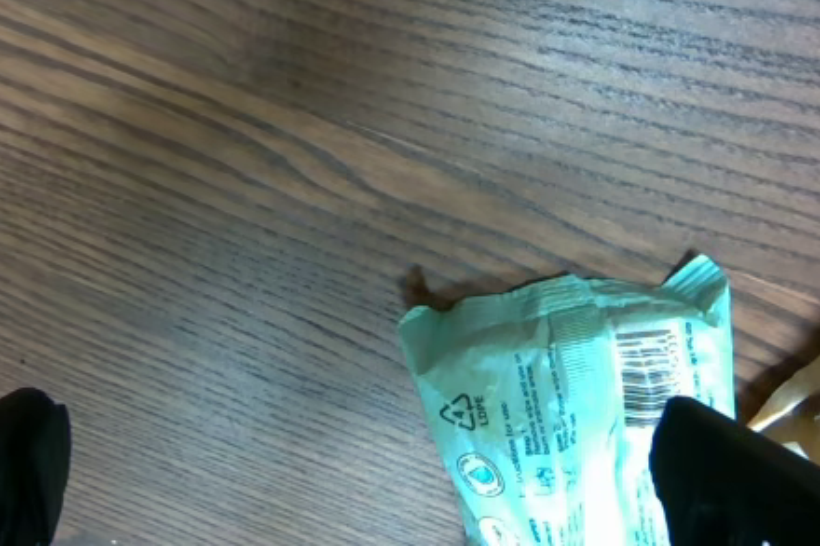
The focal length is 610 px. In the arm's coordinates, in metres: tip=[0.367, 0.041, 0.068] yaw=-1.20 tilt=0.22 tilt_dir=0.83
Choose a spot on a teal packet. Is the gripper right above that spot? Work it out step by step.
Teal packet: pixel (552, 366)
Spot straight below the gripper: (371, 266)
Offset right in the image ~ 0.046 m
Offset up in the image ~ -0.016 m
Image right, in the arm's axes = (cos(yaw), sin(yaw)) = (cos(-1.20), sin(-1.20)) = (0.362, -0.932)
Image up, in the arm's axes = (-sin(yaw), cos(yaw)) = (0.932, 0.362)
Move = offset right * image right + offset up * image up = 0.046 * (0.362, -0.932) + (-0.016) * (0.932, 0.362) = (0.002, -0.049) m
New position = tip + move = (0.367, 0.041) + (0.002, -0.049) = (0.369, -0.008) m
Distance to move = sqrt(0.002**2 + (-0.049)**2) = 0.049 m
Lined up (within 0.02 m)? 0.049 >= 0.02, so no
